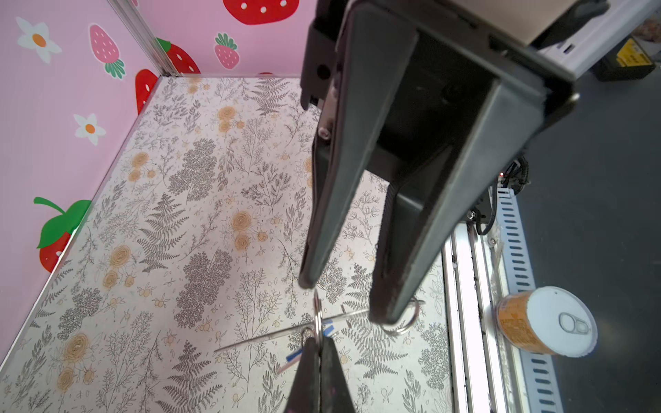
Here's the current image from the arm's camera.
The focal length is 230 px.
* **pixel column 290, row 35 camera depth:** 56.8 cm
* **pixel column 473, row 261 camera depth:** 38.7 cm
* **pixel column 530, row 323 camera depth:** 28.6 cm
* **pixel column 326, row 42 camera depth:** 9.4 cm
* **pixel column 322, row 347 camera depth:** 8.5 cm
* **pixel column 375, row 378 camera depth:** 33.4 cm
